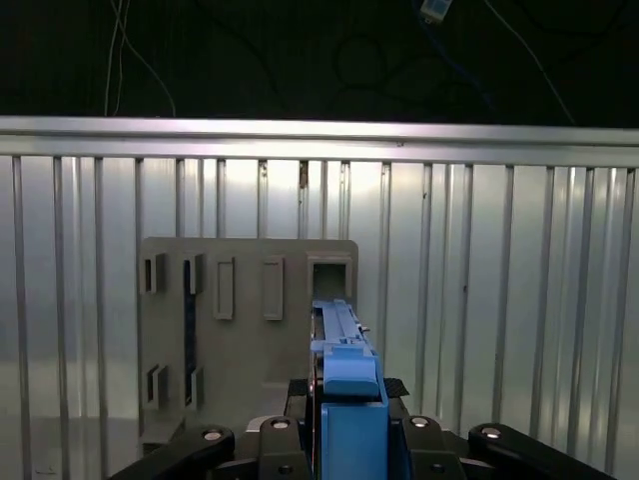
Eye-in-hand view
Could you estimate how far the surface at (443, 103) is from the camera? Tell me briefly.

The distance from the camera to the surface at (443, 103) is 45.6 in.

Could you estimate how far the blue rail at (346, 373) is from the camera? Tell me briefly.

The distance from the camera to the blue rail at (346, 373) is 5.0 in.

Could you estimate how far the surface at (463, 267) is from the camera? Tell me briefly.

The distance from the camera to the surface at (463, 267) is 15.3 in.

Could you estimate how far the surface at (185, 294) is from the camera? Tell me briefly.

The distance from the camera to the surface at (185, 294) is 14.1 in.

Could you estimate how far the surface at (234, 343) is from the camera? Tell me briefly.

The distance from the camera to the surface at (234, 343) is 15.1 in.

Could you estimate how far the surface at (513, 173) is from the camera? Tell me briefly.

The distance from the camera to the surface at (513, 173) is 15.0 in.

